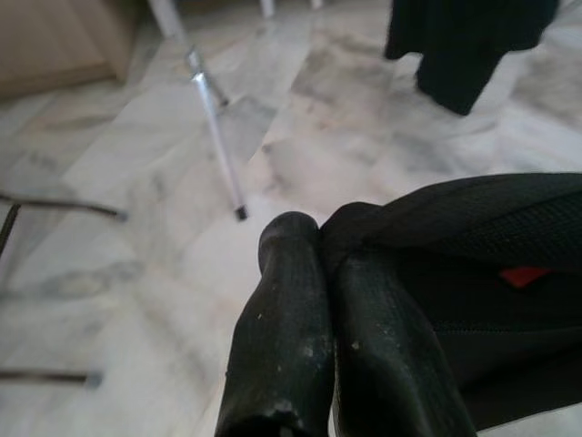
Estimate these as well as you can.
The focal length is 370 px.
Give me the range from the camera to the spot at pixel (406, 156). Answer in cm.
approx. 93.2 centimetres
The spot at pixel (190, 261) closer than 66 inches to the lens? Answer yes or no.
yes
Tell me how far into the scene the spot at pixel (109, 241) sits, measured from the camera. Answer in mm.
approx. 907 millimetres
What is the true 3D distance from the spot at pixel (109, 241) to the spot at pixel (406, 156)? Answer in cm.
approx. 77.3 centimetres
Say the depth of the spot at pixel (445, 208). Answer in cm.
approx. 6.8 centimetres
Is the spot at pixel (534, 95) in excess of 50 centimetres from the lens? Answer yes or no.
yes
